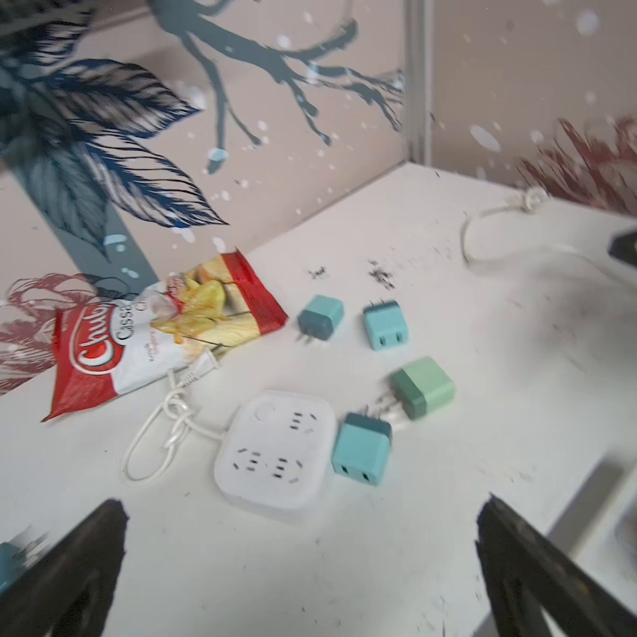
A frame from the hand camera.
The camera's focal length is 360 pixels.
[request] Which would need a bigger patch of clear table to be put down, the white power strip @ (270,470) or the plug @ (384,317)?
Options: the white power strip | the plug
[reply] the white power strip
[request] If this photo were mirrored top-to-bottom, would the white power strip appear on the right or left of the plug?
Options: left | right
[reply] left
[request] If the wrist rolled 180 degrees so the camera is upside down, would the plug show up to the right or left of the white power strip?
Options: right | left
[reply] left
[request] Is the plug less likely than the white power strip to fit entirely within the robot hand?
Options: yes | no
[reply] no
